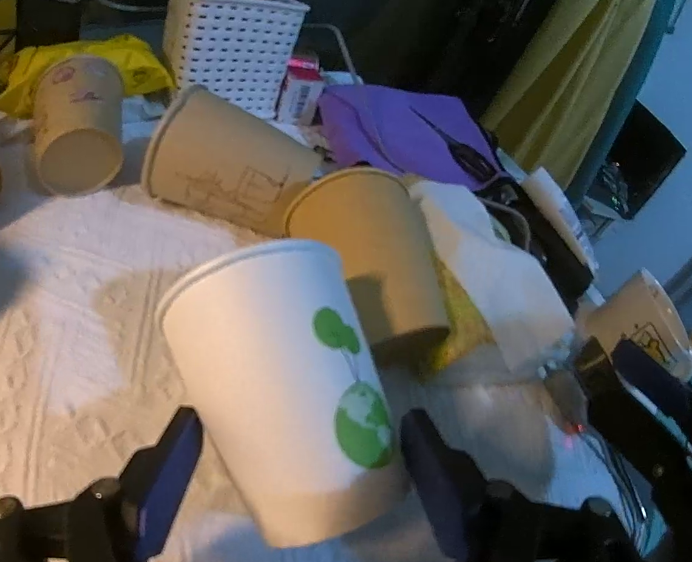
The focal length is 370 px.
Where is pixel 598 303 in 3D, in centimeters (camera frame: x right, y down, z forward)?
(28.4, 1.6, 34.6)

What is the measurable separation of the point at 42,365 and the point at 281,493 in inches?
4.64

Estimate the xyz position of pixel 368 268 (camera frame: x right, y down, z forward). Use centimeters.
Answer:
(0.9, -0.5, 15.5)

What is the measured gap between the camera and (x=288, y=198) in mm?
184

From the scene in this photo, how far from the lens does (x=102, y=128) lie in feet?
0.53

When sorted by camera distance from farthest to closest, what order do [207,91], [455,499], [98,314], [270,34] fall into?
[270,34] > [207,91] > [98,314] > [455,499]

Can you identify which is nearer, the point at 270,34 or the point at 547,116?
the point at 270,34

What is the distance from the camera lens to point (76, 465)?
0.326 feet

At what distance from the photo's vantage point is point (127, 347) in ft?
0.46

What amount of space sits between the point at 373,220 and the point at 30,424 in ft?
0.56

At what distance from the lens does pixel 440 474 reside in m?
0.08

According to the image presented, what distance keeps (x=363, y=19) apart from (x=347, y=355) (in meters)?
0.80

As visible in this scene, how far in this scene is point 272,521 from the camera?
0.09 m

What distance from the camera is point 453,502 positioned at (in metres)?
0.07

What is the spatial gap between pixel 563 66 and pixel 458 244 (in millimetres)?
829

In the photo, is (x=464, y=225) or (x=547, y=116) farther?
(x=547, y=116)

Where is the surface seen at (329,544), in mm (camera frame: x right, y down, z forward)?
(-4, 104, 121)

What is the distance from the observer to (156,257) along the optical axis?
0.581 feet

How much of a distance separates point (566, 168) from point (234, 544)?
3.354 ft

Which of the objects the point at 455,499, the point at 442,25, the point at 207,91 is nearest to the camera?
the point at 455,499

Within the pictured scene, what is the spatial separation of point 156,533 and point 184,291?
0.07m

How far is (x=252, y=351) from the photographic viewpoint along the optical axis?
0.10 m

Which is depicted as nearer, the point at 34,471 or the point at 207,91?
the point at 34,471
